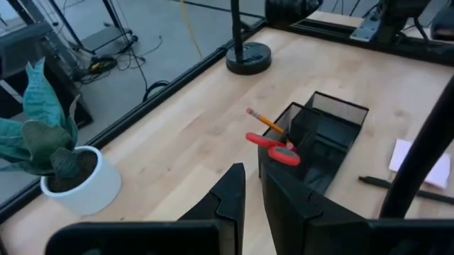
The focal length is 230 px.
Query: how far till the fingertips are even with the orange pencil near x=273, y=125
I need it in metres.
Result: The remaining forward travel before the fingers are even with the orange pencil near x=273, y=125 is 0.225 m.
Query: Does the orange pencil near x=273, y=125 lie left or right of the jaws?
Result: In the photo, the orange pencil near x=273, y=125 is found to the right of the gripper.
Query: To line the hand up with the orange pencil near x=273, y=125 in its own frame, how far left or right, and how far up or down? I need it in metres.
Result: To center the orange pencil near x=273, y=125 on the tool axis, the gripper moves 0.055 m right and 0.054 m down.
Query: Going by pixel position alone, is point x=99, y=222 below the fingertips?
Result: Yes.
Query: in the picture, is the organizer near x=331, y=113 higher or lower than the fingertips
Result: In the picture, the organizer near x=331, y=113 appears higher than the fingertips.
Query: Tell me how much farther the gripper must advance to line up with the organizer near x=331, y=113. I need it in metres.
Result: The forward distance from the fingertips along the approach axis to the organizer near x=331, y=113 is 0.353 m.
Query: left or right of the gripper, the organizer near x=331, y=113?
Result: Relative to my fingers, the organizer near x=331, y=113 is on my right.
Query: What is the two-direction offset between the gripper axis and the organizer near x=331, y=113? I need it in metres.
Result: The sideways and vertical offset from the gripper's axis to the organizer near x=331, y=113 is 0.198 m right and 0.073 m down.
